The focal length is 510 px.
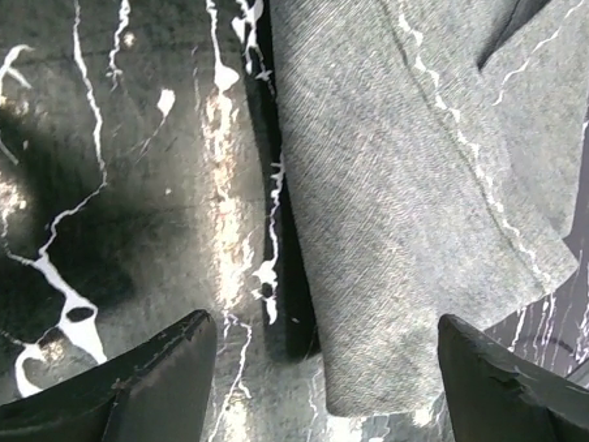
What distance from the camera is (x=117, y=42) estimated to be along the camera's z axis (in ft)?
0.460

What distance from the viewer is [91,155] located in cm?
14.2

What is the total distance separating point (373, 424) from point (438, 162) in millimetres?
144

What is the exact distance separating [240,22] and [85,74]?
0.050 m

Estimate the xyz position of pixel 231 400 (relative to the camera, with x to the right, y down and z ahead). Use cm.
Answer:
(-2.4, 7.0, 19.4)

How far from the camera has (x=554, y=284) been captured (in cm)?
29.6

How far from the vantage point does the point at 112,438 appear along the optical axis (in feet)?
0.251

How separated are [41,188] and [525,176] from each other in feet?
0.818

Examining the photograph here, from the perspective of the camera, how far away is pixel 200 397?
0.423 feet

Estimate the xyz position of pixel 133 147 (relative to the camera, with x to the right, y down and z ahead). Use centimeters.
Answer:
(-4.5, -2.0, 14.9)

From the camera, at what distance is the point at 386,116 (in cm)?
18.4

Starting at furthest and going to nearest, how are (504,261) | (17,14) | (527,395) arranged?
(504,261) > (17,14) > (527,395)

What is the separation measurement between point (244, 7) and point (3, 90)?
72mm

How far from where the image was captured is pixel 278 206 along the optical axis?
0.187 metres

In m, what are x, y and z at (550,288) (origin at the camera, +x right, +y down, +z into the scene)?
(0.156, 0.041, 0.295)

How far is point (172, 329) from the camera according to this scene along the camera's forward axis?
12.6 centimetres

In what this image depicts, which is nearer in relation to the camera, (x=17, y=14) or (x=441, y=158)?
(x=17, y=14)

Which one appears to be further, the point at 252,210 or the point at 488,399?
the point at 252,210

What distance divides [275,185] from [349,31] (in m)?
0.057

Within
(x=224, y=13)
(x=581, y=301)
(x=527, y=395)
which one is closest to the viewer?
(x=527, y=395)

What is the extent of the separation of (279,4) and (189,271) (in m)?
0.088

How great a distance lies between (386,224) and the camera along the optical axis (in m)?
0.187

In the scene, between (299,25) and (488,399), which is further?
(299,25)
